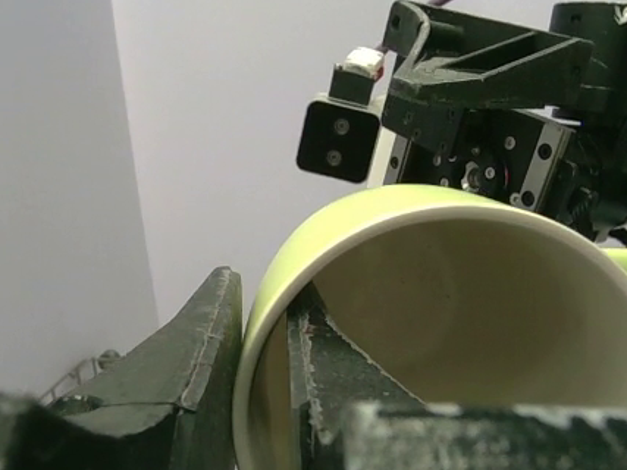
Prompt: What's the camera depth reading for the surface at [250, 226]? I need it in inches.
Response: It's roughly 35.5 in from the lens.

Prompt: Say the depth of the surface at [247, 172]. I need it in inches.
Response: 34.7 in from the camera.

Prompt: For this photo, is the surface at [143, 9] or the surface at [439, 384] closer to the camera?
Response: Going with the surface at [439, 384].

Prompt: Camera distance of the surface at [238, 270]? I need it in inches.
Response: I'd say 36.5 in.

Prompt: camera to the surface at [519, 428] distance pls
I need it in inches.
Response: It's about 1.3 in away.

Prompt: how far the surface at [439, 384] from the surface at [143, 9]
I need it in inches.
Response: ~32.7 in

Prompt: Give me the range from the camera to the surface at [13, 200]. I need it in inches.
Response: Somewhere near 29.5 in.

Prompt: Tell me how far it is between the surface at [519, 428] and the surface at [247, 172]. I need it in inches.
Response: ~33.9 in

